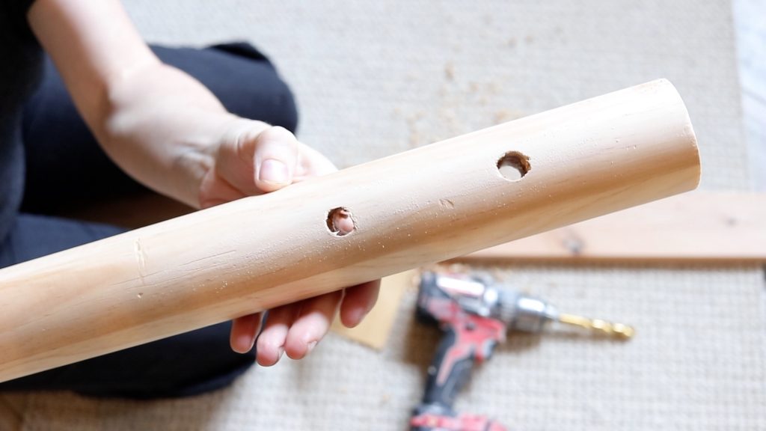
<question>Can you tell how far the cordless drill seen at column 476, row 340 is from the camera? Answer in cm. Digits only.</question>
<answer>90.5</answer>
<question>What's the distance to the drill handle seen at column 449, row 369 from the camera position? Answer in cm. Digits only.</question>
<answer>89.4</answer>
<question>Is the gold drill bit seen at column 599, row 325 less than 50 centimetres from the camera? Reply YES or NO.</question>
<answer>NO</answer>
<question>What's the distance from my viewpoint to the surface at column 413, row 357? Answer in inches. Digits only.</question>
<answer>37.0</answer>
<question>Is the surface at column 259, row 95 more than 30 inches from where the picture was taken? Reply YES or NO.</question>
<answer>YES</answer>
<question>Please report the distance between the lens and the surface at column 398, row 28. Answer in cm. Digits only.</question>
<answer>106.1</answer>
